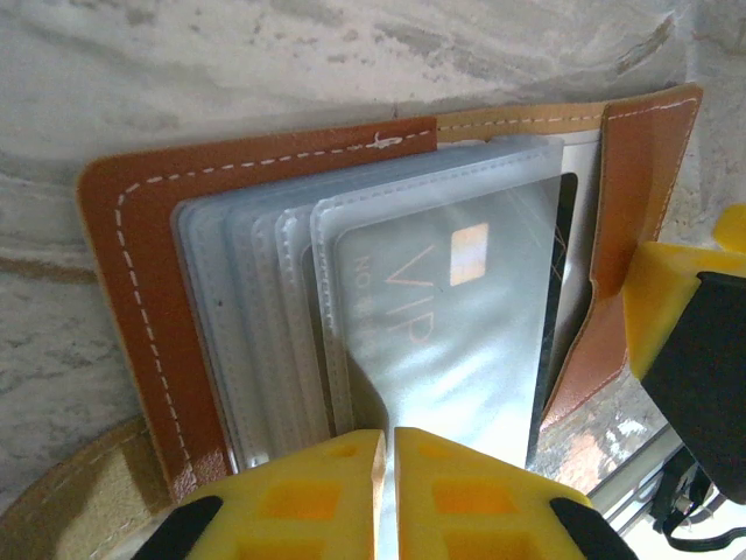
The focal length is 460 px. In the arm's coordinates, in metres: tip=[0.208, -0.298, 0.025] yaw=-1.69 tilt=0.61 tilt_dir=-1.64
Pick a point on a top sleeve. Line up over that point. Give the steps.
Top sleeve: at (350, 235)
Spot straight below the gripper: (348, 414)
Error right in the picture ~ -0.006 m
Error up in the picture ~ 0.047 m
Picture right, in the arm's axes = (cos(yaw), sin(yaw)) = (cos(-1.69), sin(-1.69)) = (-0.119, -0.993)
Picture up, in the arm's axes = (-sin(yaw), cos(yaw)) = (0.993, -0.119)
Move = error right * picture right + error up * picture up = -0.006 * (-0.119, -0.993) + 0.047 * (0.993, -0.119) = (0.047, 0.000) m
Target = tip + move = (0.208, -0.298) + (0.047, 0.000) = (0.255, -0.298) m
Length of the move = sqrt(0.047**2 + 0.000**2) = 0.047 m
Lined up already (within 0.02 m)? 0.047 >= 0.02, so no
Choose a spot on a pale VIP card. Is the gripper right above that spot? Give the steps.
Pale VIP card: at (455, 340)
Spot straight below the gripper: (348, 414)
Error right in the picture ~ 0.018 m
Error up in the picture ~ 0.019 m
Picture right, in the arm's axes = (cos(yaw), sin(yaw)) = (cos(-1.69), sin(-1.69)) = (-0.119, -0.993)
Picture up, in the arm's axes = (-sin(yaw), cos(yaw)) = (0.993, -0.119)
Move = error right * picture right + error up * picture up = 0.018 * (-0.119, -0.993) + 0.019 * (0.993, -0.119) = (0.017, -0.020) m
Target = tip + move = (0.208, -0.298) + (0.017, -0.020) = (0.225, -0.318) m
Length of the move = sqrt(0.017**2 + (-0.020)**2) = 0.026 m
Lined up (within 0.02 m)? 0.026 >= 0.02, so no
